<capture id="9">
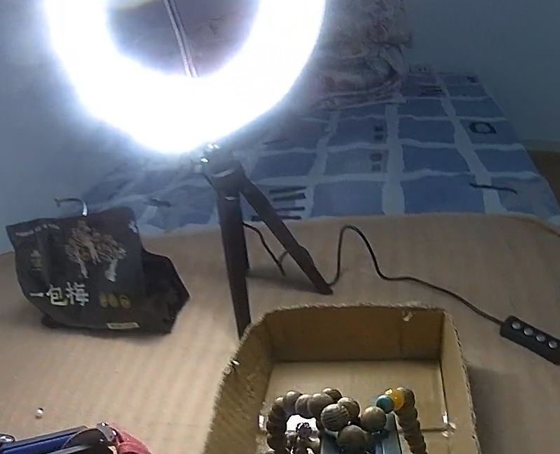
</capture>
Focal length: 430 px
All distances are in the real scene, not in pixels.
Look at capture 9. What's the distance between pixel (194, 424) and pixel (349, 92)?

37.1 inches

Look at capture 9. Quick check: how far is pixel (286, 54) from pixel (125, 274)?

11.1 inches

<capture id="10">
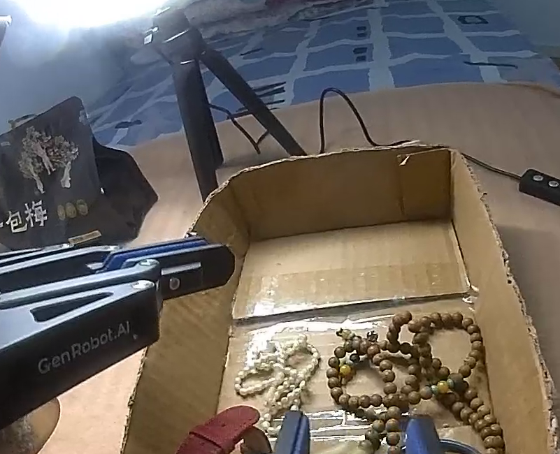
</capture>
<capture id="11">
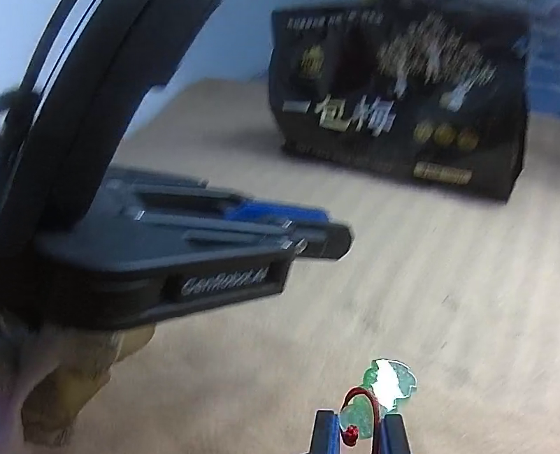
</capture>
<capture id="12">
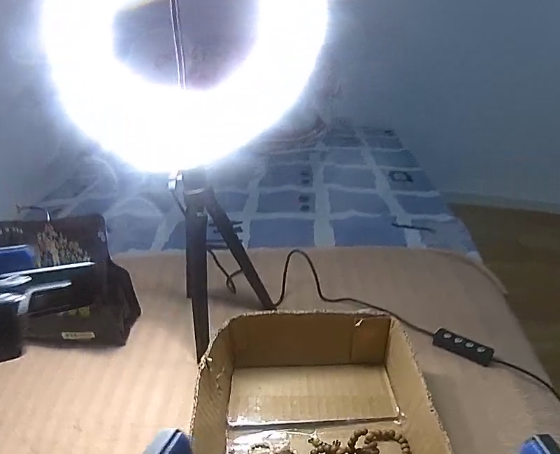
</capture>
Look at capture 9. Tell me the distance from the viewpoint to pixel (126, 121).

15.0 inches

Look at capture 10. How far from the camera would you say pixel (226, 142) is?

20.1 inches

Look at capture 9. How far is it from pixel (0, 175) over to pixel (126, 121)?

22.6 inches

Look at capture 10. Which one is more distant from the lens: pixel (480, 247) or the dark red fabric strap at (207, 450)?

pixel (480, 247)

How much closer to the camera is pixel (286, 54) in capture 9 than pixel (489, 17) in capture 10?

19.0 inches

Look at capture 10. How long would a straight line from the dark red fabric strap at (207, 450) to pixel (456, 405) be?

4.8 inches

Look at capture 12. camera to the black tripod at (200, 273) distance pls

17.3 inches

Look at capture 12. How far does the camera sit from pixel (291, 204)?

33.7 inches

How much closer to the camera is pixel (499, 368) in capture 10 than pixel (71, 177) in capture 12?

39.0 inches

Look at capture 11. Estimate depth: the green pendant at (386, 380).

4.7 inches

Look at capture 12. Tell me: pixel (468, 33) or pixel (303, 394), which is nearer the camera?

pixel (303, 394)

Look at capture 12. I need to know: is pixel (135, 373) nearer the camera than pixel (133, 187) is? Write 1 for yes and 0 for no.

1

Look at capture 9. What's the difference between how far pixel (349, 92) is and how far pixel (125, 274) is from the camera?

25.4 inches

